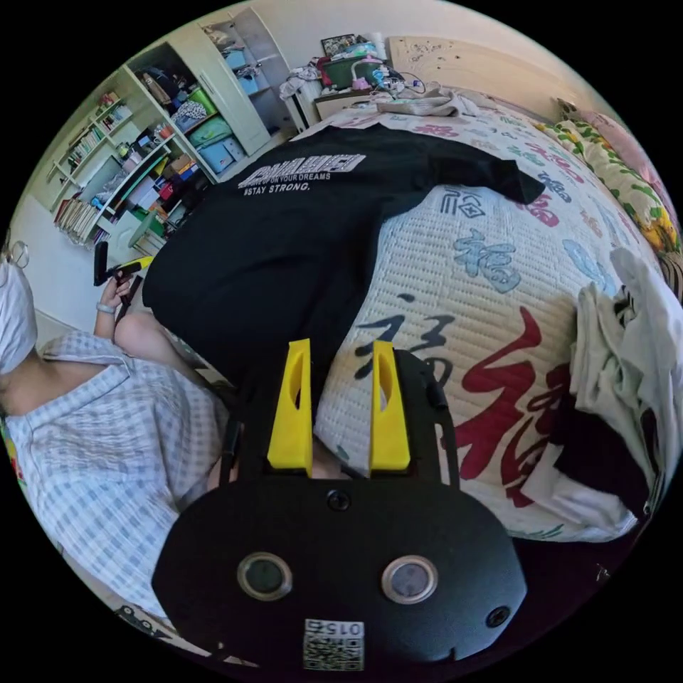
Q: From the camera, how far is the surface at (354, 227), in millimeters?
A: 241 mm
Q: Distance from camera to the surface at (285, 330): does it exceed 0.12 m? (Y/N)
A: Y
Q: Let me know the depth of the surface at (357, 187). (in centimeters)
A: 26.3 cm
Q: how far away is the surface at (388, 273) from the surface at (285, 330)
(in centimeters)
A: 13.5 cm
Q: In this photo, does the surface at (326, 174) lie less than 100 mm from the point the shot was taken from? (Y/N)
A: N
